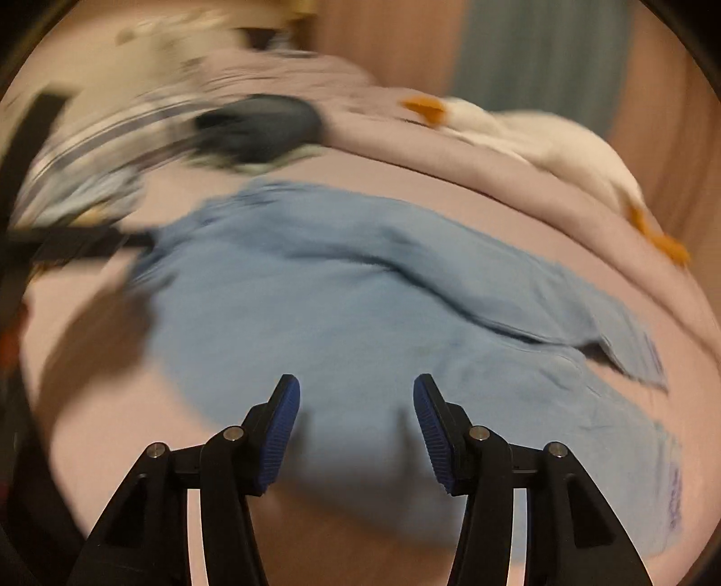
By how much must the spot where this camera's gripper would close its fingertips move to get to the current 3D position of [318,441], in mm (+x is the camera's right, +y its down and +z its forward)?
(-24, 33, 5)

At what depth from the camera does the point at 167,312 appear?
176mm

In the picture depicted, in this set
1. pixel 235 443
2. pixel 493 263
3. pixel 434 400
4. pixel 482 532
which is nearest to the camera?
pixel 482 532

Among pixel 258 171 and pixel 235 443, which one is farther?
pixel 258 171

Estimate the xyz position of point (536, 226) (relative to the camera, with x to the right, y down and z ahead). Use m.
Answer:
(0.292, -0.138, 0.382)

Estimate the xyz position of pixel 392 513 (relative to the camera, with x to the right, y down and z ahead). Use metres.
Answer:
(0.016, 0.104, 0.113)

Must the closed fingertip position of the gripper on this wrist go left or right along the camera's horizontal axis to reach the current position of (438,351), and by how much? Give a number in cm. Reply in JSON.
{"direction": "right", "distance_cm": 5.2}

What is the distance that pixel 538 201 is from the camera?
0.379 meters

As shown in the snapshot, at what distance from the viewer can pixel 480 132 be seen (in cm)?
55.6

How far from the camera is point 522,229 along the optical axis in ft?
1.184

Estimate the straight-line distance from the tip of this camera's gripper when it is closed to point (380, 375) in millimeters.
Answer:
39

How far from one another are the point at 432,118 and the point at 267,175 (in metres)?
0.438

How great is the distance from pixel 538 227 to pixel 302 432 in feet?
1.498

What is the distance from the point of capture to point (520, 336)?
7.93 inches

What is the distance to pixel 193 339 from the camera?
0.166 metres

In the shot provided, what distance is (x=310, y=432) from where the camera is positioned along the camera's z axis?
13.7 centimetres

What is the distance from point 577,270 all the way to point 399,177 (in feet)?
1.051

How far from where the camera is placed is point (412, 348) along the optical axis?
0.185m

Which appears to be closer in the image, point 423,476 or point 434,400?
point 434,400

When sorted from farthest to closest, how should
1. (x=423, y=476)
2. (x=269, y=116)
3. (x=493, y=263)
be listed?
(x=269, y=116), (x=493, y=263), (x=423, y=476)

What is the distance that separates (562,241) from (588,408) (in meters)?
0.320

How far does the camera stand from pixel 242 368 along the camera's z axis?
159mm

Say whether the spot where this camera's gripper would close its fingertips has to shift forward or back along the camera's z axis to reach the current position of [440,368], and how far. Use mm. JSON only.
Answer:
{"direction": "forward", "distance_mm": 48}

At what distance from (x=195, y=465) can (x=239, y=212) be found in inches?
11.41

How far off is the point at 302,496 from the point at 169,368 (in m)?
0.117

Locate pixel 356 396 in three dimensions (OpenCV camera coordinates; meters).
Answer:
(-0.003, 0.050, 0.155)

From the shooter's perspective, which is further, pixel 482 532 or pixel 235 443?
pixel 235 443
